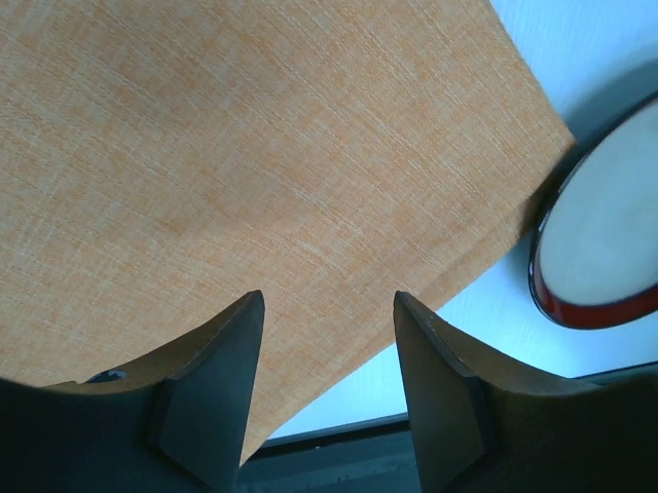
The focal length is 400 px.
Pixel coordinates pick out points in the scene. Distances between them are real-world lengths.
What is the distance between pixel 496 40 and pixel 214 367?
0.666 ft

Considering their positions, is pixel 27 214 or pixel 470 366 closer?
pixel 470 366

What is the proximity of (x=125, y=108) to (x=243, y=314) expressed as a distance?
0.13 meters

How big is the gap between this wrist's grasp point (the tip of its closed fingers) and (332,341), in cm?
15.4

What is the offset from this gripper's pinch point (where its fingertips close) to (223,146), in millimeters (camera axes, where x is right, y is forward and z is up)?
(-50, 59, 73)

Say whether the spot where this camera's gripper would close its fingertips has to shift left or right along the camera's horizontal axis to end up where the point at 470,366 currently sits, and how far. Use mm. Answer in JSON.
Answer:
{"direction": "right", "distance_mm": 30}

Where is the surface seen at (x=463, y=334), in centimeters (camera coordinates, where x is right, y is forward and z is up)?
(3.4, 9.9, -2.0)

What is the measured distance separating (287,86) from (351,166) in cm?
5.5

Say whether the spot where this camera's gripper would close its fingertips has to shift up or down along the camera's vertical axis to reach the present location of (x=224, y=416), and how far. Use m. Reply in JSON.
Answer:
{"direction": "down", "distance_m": 0.022}

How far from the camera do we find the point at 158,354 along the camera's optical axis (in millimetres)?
88

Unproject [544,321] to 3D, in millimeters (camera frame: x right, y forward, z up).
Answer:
(189, 343, -58)

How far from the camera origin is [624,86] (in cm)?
23.3

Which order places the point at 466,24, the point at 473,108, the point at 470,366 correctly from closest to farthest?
the point at 470,366 → the point at 466,24 → the point at 473,108

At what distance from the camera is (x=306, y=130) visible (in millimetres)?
211

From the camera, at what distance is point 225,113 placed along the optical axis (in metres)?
0.20

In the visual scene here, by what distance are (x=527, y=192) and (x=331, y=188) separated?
0.419 ft

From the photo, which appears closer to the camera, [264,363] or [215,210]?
[215,210]

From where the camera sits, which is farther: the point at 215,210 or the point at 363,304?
the point at 363,304

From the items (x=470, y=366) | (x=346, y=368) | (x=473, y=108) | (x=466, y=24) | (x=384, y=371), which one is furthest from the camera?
(x=384, y=371)

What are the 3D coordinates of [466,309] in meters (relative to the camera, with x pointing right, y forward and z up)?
(0.110, 0.315, -0.043)

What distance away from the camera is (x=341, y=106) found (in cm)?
20.7

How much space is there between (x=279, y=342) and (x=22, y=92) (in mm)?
201

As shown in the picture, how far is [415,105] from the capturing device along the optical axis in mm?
211

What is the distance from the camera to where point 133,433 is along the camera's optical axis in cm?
5.5

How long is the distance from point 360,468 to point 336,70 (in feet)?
1.24

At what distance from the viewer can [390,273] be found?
0.896 feet

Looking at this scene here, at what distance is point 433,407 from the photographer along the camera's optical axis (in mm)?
91
